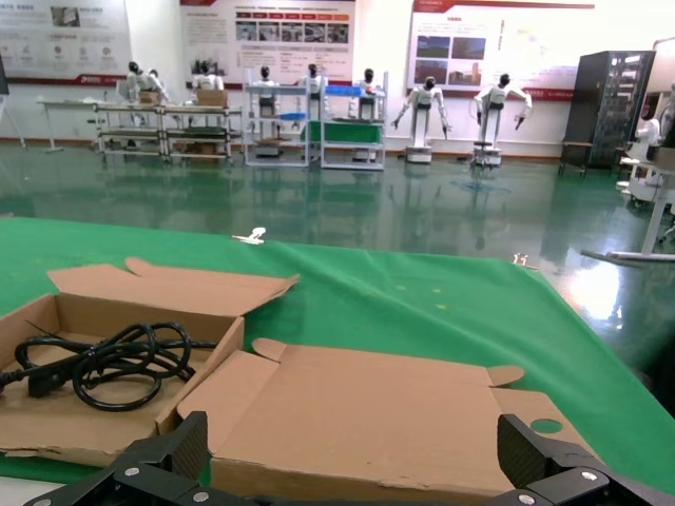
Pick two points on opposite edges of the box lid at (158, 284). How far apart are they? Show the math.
Real size ≈ 31.1 cm
Endpoints: (49, 272), (275, 298)
Apparent size = √((275 − 49)² + (298 − 272)²) = 227 px
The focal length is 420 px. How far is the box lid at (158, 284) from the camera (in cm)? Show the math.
Distance = focal length × real size ÷ apparent size = 420 × 31.1 ÷ 227 = 57.5 cm
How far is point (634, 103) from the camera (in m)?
5.21
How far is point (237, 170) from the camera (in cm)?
549.0
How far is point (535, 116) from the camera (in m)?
5.90
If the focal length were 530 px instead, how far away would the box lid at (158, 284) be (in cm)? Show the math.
Distance = focal length × real size ÷ apparent size = 530 × 31.1 ÷ 227 = 72.6 cm
